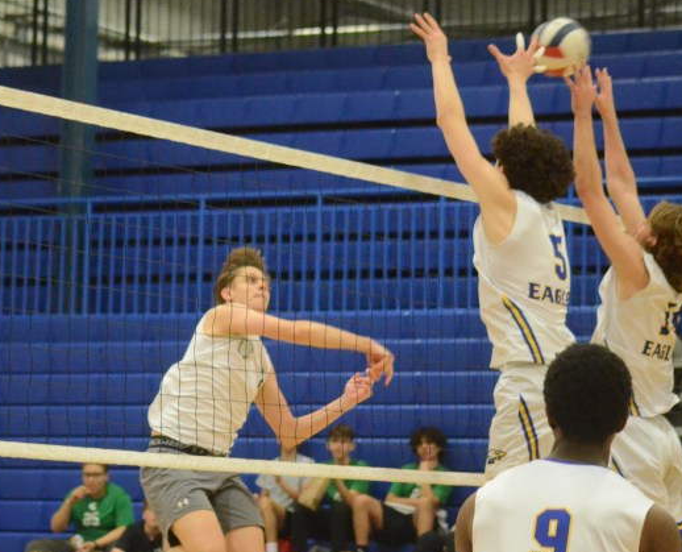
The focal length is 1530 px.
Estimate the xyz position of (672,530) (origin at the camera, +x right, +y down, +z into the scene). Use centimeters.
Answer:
(88, 68, 406)

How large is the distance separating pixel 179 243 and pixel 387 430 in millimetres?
3925

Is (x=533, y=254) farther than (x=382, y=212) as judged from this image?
No

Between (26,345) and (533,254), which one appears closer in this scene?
(533,254)

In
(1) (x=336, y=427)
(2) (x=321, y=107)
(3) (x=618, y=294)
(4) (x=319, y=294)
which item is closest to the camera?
(3) (x=618, y=294)

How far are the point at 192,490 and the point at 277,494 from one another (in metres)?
5.62

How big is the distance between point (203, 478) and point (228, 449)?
0.33 m

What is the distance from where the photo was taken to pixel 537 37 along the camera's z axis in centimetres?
748

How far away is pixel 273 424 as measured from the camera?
24.5ft

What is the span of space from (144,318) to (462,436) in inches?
118

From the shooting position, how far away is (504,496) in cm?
414

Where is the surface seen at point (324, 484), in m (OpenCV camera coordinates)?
(-0.13, 1.67, 12.29)

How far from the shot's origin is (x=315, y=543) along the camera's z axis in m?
12.5

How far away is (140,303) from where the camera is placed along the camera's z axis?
51.4 feet

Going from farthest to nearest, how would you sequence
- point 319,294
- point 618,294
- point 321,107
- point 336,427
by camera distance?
point 321,107 → point 319,294 → point 336,427 → point 618,294

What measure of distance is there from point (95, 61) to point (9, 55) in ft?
16.4

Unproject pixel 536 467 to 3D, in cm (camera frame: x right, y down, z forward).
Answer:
(53, 52, 417)

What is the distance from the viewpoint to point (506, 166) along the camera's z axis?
6494mm

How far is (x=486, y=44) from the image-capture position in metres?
17.8

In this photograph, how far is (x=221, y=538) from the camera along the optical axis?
22.1 ft

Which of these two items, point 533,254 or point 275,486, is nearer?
point 533,254

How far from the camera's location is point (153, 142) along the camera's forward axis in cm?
1700

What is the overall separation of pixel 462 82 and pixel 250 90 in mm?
2634
